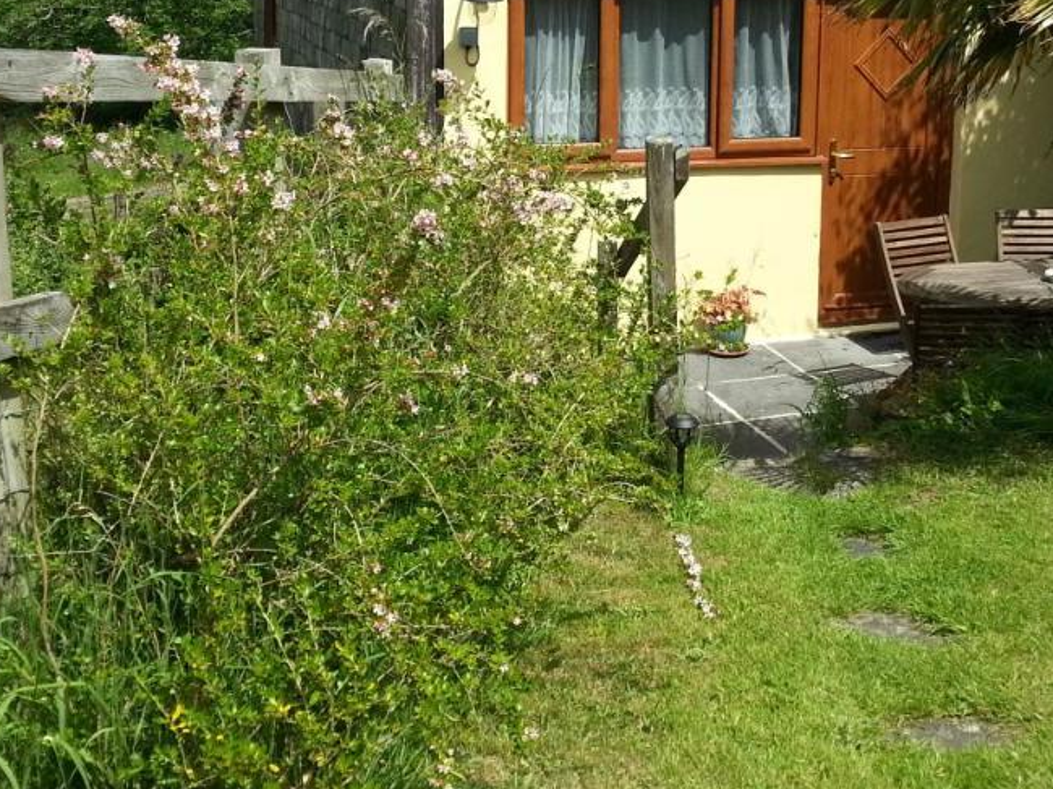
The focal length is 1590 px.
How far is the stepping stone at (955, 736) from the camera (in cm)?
502.7
